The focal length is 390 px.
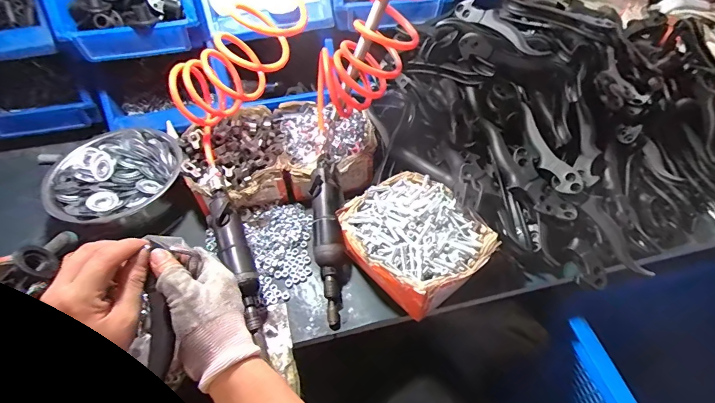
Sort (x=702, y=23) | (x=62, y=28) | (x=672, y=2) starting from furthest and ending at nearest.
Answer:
(x=672, y=2)
(x=702, y=23)
(x=62, y=28)

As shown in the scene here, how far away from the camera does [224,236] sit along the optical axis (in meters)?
0.485

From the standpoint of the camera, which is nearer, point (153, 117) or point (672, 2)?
point (153, 117)

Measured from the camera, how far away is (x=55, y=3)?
1.766ft

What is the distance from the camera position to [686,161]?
0.612m

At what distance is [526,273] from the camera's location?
53.7cm

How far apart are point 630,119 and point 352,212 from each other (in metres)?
0.430

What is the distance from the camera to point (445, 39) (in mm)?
589

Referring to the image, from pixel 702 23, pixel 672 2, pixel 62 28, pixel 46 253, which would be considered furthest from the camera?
pixel 672 2

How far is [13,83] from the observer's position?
70.9cm

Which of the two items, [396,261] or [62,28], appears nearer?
[396,261]

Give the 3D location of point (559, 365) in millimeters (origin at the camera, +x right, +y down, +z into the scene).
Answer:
(400, 325, 775)

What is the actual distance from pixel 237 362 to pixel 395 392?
301 millimetres

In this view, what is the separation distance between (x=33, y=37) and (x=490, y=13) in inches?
25.56

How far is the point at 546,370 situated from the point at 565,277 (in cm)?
34.8

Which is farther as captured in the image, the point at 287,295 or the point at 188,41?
the point at 188,41

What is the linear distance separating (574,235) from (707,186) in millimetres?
259

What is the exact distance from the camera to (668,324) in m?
0.965

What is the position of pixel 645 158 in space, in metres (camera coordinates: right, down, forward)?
(0.421, -0.063, 0.573)

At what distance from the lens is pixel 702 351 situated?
0.918 metres

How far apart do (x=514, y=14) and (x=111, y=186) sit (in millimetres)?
663

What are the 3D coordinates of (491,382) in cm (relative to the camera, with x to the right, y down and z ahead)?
(27.6, 37.1, 80.4)

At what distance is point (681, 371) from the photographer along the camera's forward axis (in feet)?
3.108
